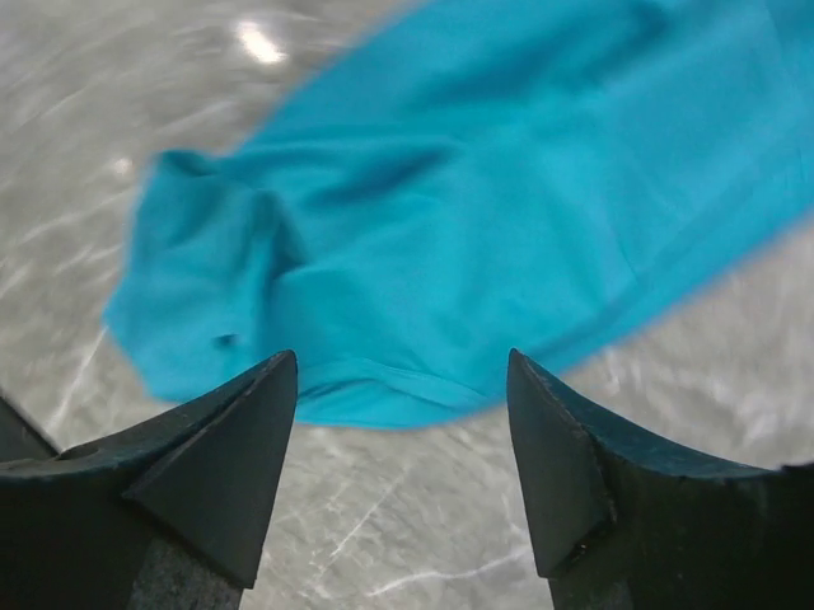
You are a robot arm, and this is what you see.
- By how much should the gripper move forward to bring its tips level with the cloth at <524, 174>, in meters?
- 0.15m in the pointing direction.
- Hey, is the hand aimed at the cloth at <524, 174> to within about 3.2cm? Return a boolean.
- false
